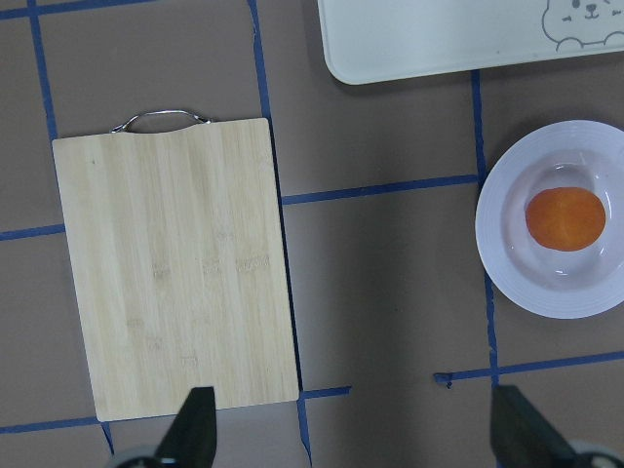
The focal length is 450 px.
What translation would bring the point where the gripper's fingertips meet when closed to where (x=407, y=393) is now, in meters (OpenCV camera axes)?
(0.101, 0.137, 0.396)

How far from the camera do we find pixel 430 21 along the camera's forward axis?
503 millimetres

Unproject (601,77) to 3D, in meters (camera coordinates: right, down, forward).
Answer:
(0.330, -0.183, 0.519)

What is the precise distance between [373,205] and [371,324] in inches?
5.64

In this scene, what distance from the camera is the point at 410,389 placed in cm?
55.6

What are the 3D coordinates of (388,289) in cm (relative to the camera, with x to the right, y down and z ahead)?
(8.8, 6.4, 54.1)

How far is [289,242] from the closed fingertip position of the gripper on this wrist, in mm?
376

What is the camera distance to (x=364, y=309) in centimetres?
54.3

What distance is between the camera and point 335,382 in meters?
0.552

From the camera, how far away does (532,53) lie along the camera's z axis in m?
0.511

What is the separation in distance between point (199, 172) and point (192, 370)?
233mm

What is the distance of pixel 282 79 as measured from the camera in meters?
0.509

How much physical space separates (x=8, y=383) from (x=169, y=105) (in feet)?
1.263

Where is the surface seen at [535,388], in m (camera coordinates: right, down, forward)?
(0.275, 0.190, 0.561)

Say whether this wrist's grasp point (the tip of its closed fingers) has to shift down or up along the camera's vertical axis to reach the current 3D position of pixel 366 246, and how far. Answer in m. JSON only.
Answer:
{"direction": "up", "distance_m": 0.045}

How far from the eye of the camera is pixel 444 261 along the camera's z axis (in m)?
0.540

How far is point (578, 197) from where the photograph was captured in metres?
0.473

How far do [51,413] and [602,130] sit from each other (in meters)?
0.721

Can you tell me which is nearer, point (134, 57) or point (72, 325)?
point (134, 57)

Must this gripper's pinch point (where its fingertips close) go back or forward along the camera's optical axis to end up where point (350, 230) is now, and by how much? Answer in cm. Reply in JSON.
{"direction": "forward", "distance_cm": 37.1}

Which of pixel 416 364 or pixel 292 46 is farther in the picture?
pixel 416 364

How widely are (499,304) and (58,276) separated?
0.526 meters

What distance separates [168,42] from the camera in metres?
0.501

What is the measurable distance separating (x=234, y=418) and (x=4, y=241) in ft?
1.119
